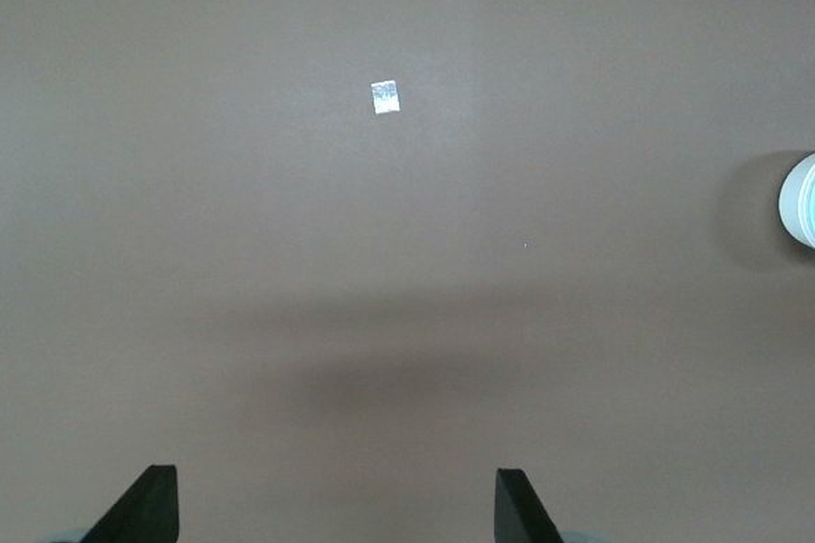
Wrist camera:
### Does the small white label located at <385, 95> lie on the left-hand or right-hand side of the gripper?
My answer: right.

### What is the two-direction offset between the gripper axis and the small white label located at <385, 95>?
The in-plane displacement from the gripper axis to the small white label located at <385, 95> amounts to 0.023 m right and 0.208 m up.

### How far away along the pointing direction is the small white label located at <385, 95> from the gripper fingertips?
The small white label located at <385, 95> is 0.394 m ahead.

